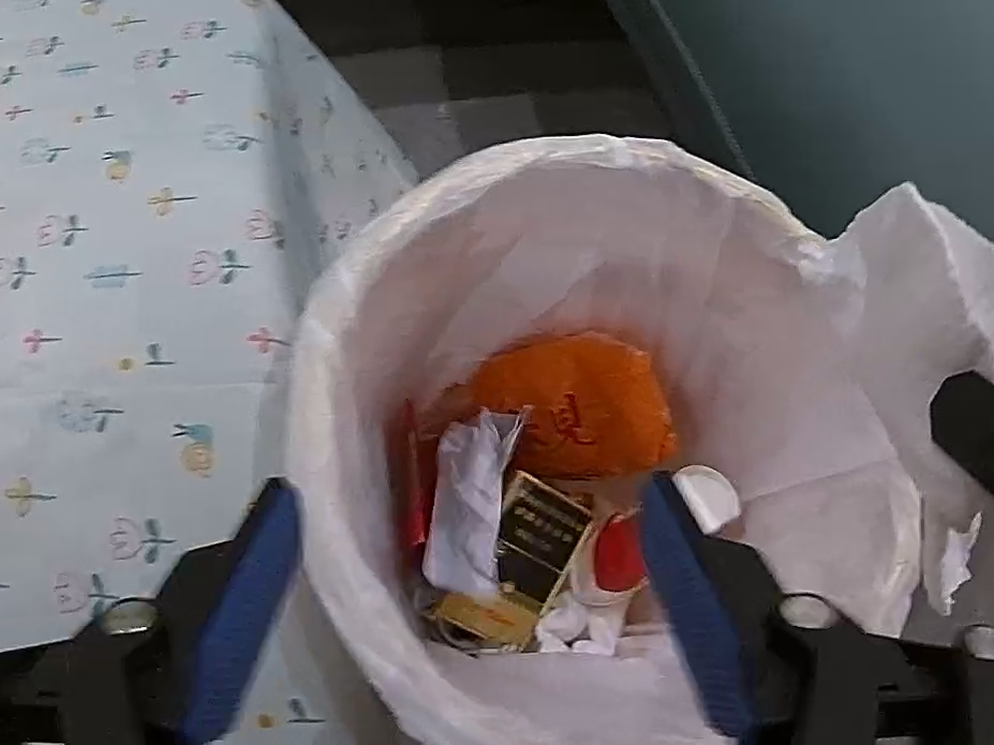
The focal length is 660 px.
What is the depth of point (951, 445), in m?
0.112
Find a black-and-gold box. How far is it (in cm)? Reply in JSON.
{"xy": [544, 535], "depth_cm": 34.6}
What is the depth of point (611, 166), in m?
0.268
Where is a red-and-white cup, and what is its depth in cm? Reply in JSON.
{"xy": [620, 547], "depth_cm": 33.7}
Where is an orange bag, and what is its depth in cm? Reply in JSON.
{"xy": [570, 396], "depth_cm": 38.6}
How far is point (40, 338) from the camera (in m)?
0.222
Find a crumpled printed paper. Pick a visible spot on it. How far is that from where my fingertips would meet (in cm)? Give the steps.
Where the fingertips would meet: pixel (464, 483), depth ≈ 13.1 cm
Crumpled printed paper: pixel (463, 472), depth ≈ 34.6 cm
Forward = object depth - fingertip depth = 34.6 - 13.1 = 21.5 cm
Right of the fingertips ≈ -0.1 cm
Down from the fingertips ≈ 5.1 cm
Straight-line distance = √(forward² + right² + down²) = √(21.5² + (-0.1)² + 5.1²) = 22.1 cm
